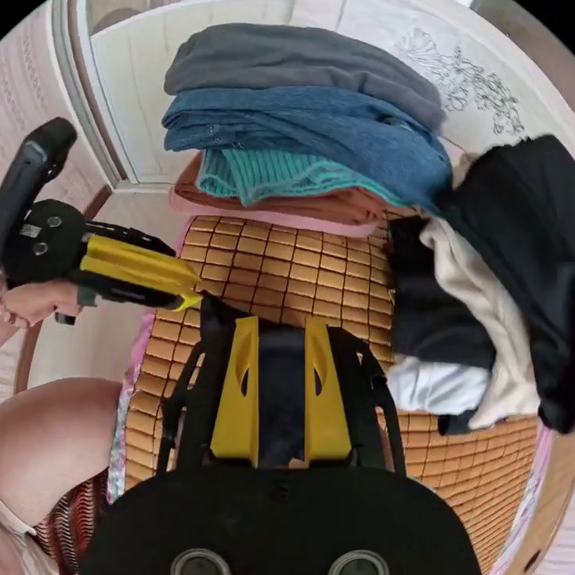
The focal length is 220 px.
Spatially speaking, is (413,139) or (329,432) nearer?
(329,432)

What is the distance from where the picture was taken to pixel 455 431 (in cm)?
15.9

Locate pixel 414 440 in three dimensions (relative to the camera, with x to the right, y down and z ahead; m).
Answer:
(0.148, 0.169, 0.185)

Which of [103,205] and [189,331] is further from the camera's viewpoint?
[103,205]

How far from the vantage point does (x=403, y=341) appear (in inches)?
6.13

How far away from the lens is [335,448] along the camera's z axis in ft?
0.172

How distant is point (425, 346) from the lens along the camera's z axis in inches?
5.66

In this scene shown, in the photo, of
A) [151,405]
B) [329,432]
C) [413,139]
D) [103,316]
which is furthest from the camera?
[103,316]

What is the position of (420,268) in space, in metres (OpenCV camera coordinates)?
(0.113, -0.019, 0.169)

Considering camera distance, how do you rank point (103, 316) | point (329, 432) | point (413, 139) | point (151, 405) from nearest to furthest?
point (329, 432) → point (413, 139) → point (151, 405) → point (103, 316)

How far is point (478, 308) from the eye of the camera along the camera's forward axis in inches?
4.71

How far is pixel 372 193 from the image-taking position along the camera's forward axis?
7.55 inches

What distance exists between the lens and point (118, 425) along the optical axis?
0.173 m

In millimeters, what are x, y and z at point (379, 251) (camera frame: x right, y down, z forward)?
(125, -51, 284)

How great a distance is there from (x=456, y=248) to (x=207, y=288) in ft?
0.784

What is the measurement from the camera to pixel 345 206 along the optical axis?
0.204m

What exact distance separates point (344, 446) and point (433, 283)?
0.489ft

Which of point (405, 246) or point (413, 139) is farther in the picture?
point (405, 246)

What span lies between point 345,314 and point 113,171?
3.793 feet

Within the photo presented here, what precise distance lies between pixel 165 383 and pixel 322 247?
9.16 inches

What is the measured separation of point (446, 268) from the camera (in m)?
0.142

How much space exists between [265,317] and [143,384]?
0.146 m

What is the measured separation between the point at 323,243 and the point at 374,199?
9.1 centimetres
